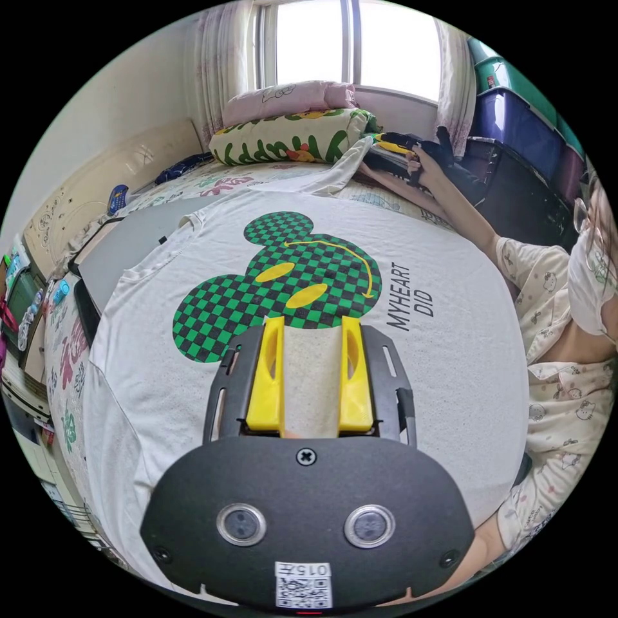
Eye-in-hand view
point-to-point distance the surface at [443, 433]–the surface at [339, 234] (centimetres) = 56
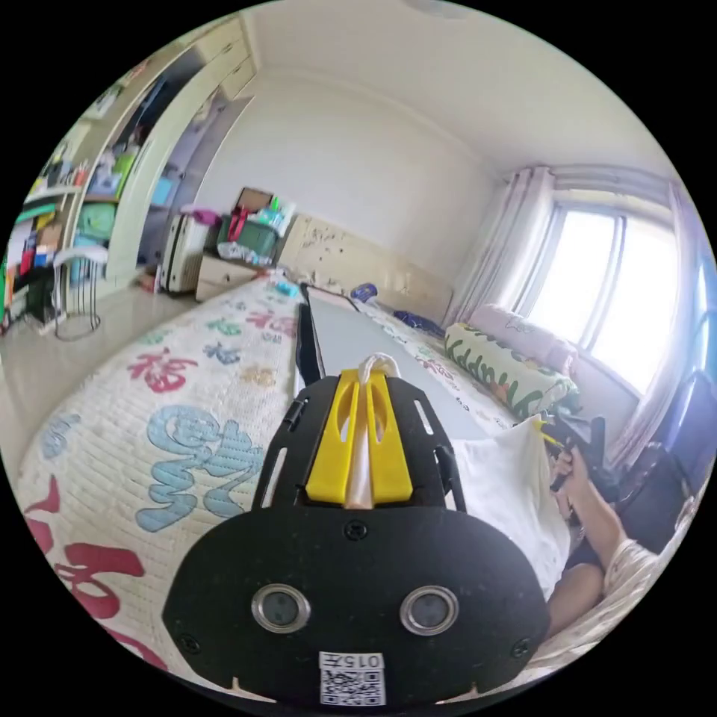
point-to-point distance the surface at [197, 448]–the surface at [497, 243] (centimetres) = 475
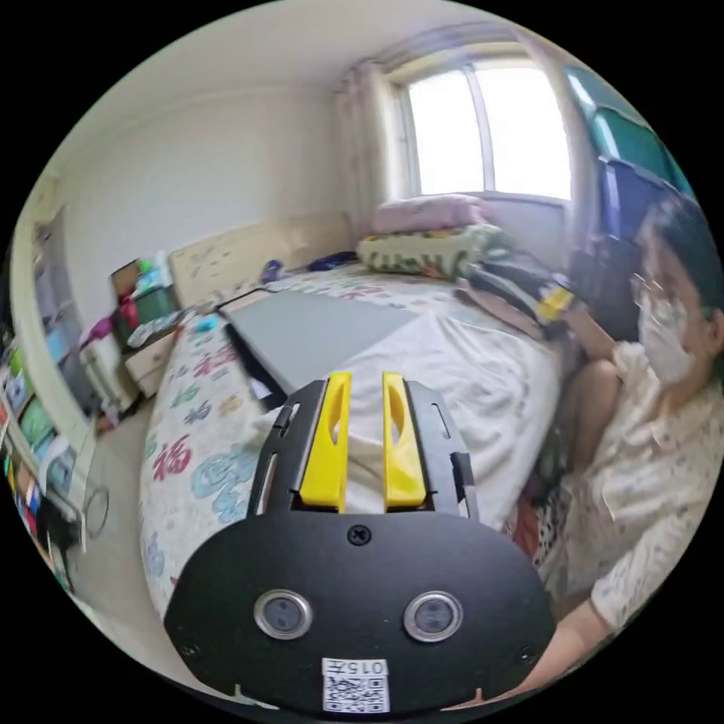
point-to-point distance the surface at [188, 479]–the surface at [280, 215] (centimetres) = 432
